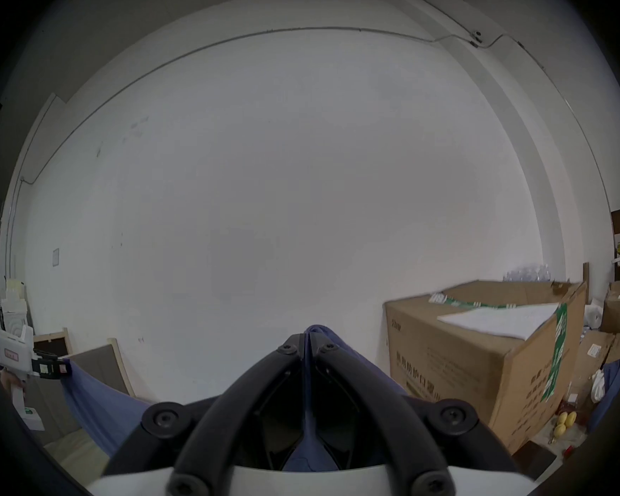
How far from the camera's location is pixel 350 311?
77.2cm

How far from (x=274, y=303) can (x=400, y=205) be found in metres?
0.679

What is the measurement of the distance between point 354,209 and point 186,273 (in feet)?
2.607

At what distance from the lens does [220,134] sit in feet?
2.893

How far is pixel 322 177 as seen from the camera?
32.74 inches

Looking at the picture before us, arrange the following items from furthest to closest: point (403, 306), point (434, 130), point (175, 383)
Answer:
point (434, 130)
point (175, 383)
point (403, 306)

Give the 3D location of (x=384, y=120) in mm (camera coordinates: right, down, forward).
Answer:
(380, -655, 856)

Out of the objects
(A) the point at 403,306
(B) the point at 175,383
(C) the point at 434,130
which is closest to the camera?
(A) the point at 403,306

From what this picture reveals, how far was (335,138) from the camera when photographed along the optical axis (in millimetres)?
851

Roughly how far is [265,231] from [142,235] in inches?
27.91

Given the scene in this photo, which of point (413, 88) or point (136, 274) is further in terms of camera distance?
point (413, 88)

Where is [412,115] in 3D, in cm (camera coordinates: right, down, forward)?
(56.5, -73.1, 85.6)

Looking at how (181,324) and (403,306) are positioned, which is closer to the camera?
(403,306)

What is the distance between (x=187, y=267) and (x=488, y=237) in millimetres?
1495

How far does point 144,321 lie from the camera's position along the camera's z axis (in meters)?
0.776

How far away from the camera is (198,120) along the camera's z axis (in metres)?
0.907

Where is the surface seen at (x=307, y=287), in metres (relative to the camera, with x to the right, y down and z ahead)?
(-0.009, 0.155, 0.785)

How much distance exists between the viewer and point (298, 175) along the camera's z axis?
0.836m

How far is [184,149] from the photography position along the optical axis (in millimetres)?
884

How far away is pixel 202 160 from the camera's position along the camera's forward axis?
86.7 centimetres

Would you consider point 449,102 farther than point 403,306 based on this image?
Yes

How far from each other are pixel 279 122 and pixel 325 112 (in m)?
0.242

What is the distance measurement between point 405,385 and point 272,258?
0.715 meters
